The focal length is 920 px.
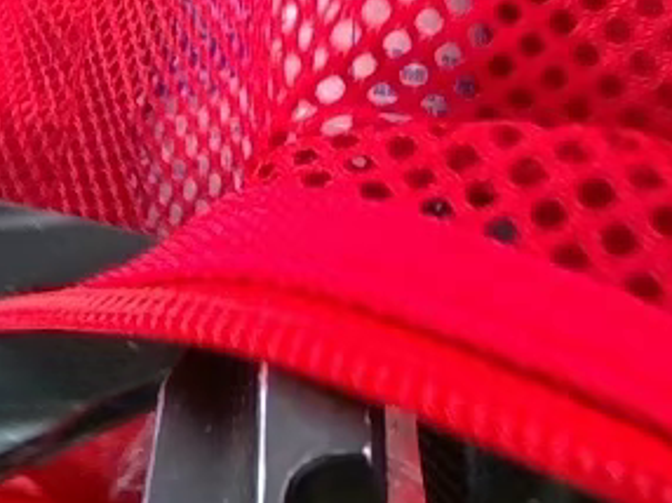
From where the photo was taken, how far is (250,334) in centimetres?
6.3

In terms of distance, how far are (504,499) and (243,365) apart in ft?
0.066

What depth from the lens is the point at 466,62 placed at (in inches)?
3.53

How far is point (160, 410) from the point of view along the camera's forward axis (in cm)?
6.6

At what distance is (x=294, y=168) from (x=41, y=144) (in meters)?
0.079

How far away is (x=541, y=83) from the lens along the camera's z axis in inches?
3.45

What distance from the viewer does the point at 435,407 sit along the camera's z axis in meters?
0.060

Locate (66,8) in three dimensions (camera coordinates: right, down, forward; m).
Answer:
(-0.046, -0.042, 0.152)

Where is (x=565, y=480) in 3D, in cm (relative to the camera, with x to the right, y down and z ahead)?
(1.5, 1.5, 6.3)

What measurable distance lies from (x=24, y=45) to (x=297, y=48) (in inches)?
3.04

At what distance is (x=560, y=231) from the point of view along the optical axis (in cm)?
7.0

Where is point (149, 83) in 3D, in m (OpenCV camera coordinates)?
(-0.028, -0.026, 0.136)

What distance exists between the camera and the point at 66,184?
141 mm

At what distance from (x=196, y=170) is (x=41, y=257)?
0.091 ft

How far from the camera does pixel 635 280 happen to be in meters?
0.069

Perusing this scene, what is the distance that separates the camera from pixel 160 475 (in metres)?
0.064
